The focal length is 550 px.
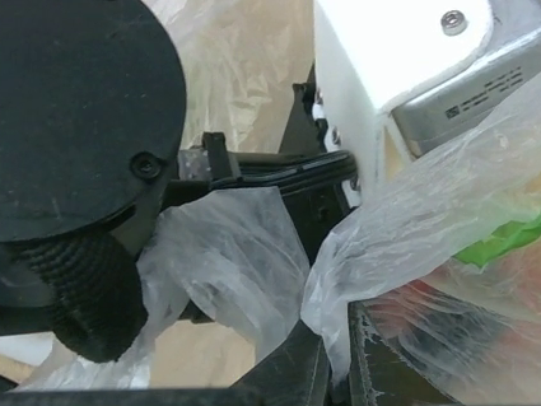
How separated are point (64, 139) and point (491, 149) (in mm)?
97

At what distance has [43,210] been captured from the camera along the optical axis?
8.8 centimetres

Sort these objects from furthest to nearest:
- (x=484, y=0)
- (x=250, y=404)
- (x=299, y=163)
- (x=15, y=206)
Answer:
(x=299, y=163) > (x=484, y=0) > (x=15, y=206) > (x=250, y=404)

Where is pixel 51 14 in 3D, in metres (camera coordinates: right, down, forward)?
(-0.036, -0.032, 0.099)

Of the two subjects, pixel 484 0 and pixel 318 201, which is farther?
pixel 318 201

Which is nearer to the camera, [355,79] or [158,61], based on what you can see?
[158,61]

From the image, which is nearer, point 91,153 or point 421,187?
point 91,153

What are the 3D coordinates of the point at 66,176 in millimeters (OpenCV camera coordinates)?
(-31, -4, 90)

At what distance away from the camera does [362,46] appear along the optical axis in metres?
0.13

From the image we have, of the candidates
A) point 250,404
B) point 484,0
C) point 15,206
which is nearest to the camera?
point 250,404

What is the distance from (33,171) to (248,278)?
0.08 meters

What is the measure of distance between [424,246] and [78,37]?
0.09 m

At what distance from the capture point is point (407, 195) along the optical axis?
0.13 metres

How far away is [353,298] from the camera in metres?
0.13

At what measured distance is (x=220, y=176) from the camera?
156 mm

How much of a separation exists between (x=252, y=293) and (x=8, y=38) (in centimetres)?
9.3

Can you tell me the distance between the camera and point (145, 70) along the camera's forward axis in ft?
0.34

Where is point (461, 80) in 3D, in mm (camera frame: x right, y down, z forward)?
(44, -28, 123)

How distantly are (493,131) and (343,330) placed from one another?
6.3cm

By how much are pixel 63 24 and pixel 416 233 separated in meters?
0.09

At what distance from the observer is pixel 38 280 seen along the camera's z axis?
0.10 meters

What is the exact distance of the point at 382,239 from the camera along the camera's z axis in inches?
5.25

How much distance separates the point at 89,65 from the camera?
9.9 centimetres
